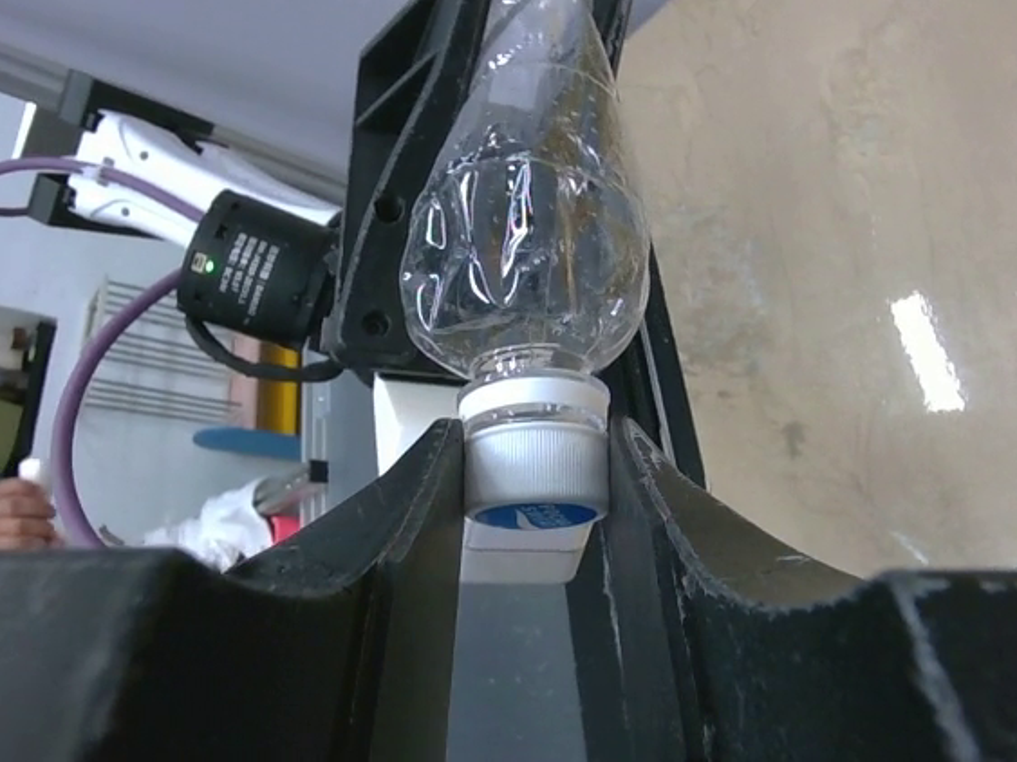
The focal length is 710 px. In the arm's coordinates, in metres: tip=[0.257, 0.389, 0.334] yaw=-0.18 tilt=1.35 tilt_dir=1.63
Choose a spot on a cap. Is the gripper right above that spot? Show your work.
Cap: at (537, 459)
Going straight down, the gripper lands at: (538, 425)
Gap right in the image: about 0.013 m
Gap up in the image: about -0.011 m
Image right, in the arm's axes = (cos(yaw), sin(yaw)) = (cos(-0.18), sin(-0.18)) = (0.984, -0.179)
Image up, in the arm's axes = (-sin(yaw), cos(yaw)) = (0.179, 0.984)
Move = gap right * image right + gap up * image up = 0.013 * (0.984, -0.179) + (-0.011) * (0.179, 0.984) = (0.011, -0.013) m
Goal = tip + move = (0.257, 0.389) + (0.011, -0.013) = (0.268, 0.376) m
Length of the move = sqrt(0.011^2 + (-0.013)^2) = 0.017 m
Lined up (within 0.02 m)? 0.017 < 0.02, so yes
